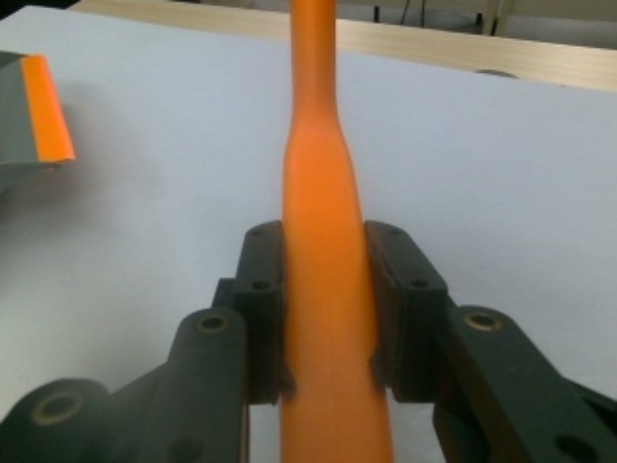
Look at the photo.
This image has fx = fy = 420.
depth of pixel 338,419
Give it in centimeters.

Pixel 338,419 sits about 7.7 centimeters away.

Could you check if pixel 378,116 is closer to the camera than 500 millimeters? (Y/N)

Y.

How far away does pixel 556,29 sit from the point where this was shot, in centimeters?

Pixel 556,29 sits about 133.3 centimeters away.

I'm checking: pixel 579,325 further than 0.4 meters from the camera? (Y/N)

N.

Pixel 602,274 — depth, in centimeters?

I'd say 20.1 centimeters.

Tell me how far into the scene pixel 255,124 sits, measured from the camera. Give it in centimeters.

The depth is 30.0 centimeters.

